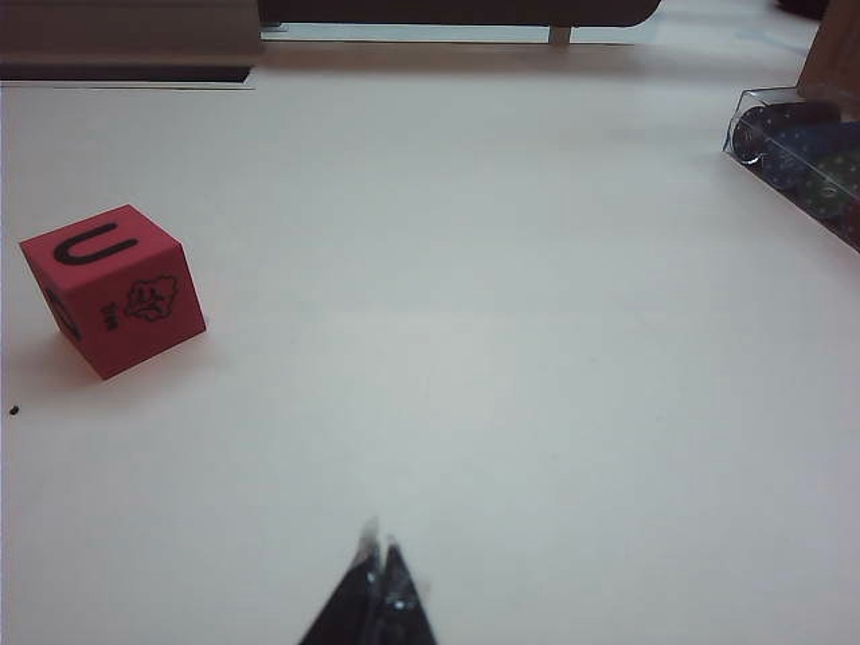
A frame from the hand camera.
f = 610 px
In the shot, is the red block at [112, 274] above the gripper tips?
yes
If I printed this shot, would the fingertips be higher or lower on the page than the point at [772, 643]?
higher
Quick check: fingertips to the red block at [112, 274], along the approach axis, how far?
15.9 centimeters
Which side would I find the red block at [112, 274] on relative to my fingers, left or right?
left
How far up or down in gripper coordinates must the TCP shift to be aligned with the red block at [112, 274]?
down: 3.4 centimeters
